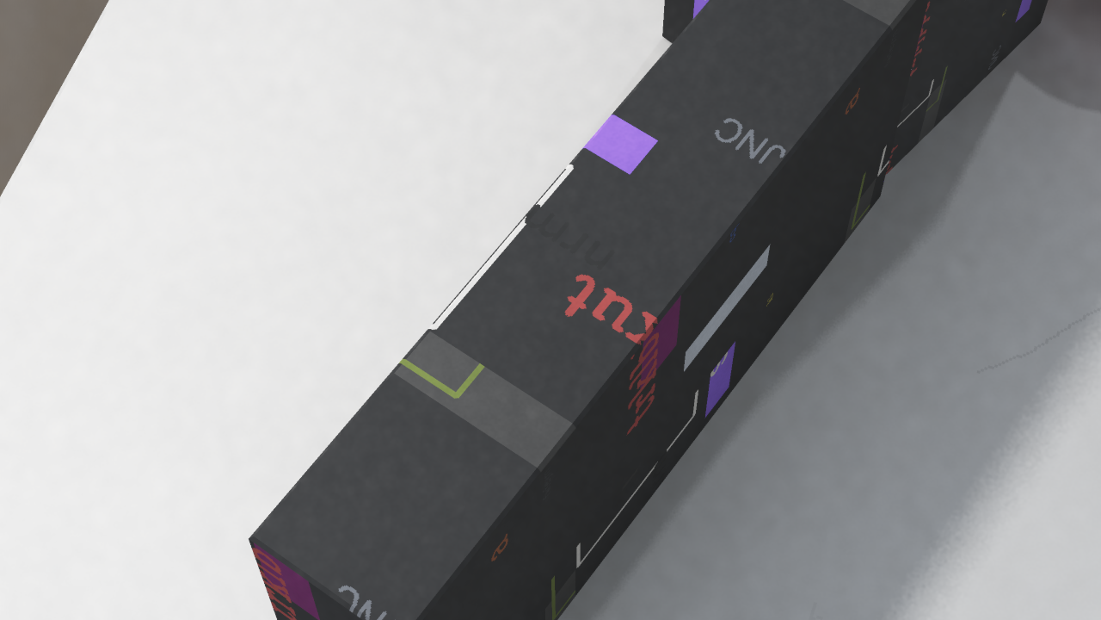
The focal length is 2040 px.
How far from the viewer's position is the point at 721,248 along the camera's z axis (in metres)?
0.41

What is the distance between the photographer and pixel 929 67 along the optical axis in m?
0.49

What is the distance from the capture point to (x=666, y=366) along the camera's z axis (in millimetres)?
427

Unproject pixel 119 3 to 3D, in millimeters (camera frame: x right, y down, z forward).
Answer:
(-117, -83, 555)

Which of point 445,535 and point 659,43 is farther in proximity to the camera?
point 659,43

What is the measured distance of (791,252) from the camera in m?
0.47

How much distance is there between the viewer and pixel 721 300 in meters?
0.44

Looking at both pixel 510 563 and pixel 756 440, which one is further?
pixel 756 440

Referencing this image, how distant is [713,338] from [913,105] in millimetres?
95

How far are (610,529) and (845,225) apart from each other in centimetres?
10.0

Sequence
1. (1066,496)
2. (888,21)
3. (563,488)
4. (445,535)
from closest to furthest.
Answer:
(445,535) → (563,488) → (888,21) → (1066,496)

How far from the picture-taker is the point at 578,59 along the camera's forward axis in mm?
545

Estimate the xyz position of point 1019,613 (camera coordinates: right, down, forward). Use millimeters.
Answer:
(107, 69, 468)

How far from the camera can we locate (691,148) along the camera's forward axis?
42.2 centimetres

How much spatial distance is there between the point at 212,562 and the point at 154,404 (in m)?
0.04

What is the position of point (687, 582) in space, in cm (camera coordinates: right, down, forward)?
(3.2, 6.3, 47.2)

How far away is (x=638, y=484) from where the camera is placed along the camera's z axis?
0.46 m

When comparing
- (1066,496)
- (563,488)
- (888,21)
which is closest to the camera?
(563,488)

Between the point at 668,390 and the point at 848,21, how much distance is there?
0.09 meters

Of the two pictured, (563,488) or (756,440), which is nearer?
(563,488)

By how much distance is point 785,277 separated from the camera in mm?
479

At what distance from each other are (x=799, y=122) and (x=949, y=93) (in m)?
0.11

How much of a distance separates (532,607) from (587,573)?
0.03m
